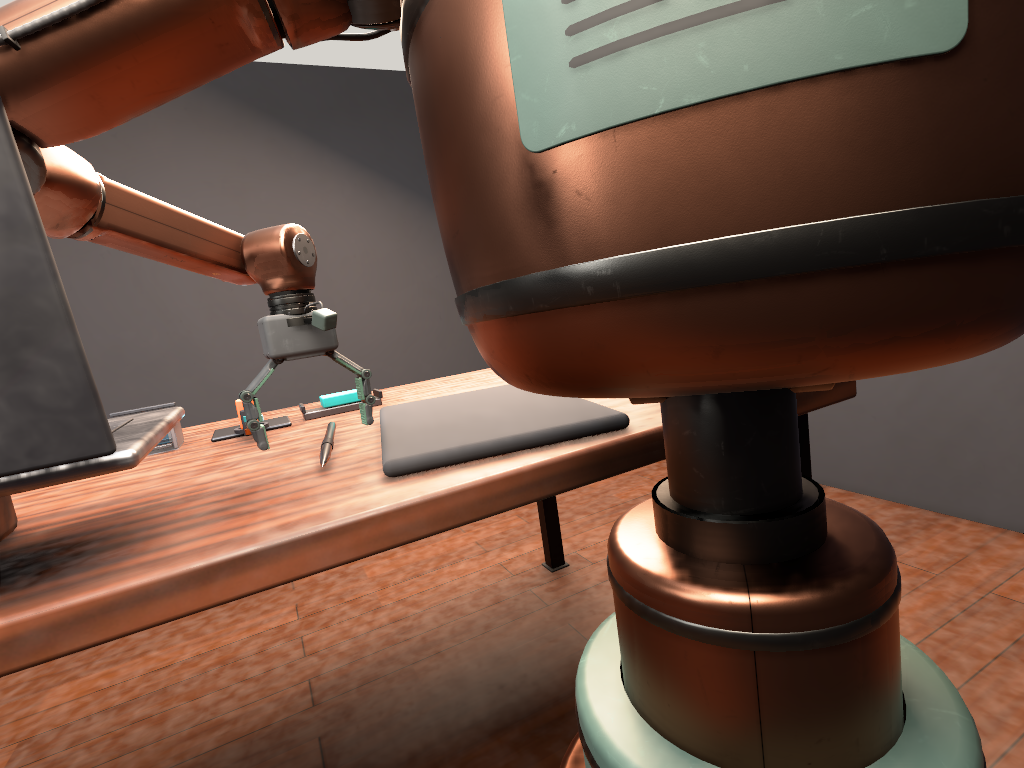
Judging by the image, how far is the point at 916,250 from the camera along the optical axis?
0.21 meters

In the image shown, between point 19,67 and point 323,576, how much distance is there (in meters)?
1.99

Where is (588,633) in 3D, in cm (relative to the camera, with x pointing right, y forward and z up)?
(21.5, 148.6, -70.2)

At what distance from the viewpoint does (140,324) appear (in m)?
2.92

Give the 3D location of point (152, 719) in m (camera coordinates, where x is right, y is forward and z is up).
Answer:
(-0.947, 1.392, -0.884)

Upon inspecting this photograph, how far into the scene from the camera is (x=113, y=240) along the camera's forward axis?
570mm

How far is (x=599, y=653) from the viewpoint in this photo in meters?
0.49

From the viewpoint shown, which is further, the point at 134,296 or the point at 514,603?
the point at 134,296

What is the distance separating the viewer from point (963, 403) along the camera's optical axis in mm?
1745

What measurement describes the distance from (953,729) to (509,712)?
42.26 inches

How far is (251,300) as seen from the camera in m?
3.15

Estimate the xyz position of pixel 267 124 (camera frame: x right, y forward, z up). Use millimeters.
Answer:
(-1449, 3132, 1538)

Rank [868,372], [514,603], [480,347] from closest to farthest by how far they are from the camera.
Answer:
[868,372]
[480,347]
[514,603]

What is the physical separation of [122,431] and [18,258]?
0.840 ft

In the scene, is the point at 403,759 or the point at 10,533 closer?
the point at 10,533

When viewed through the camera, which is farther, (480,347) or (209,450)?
(209,450)

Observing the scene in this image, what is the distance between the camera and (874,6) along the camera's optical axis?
0.20m

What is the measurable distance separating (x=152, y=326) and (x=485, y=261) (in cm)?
331.9

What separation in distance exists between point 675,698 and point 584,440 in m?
0.37

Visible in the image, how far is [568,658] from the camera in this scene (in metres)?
1.40

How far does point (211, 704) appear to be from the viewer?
1417 mm

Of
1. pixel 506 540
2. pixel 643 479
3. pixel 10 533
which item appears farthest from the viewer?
pixel 643 479

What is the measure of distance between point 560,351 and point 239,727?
152.4cm
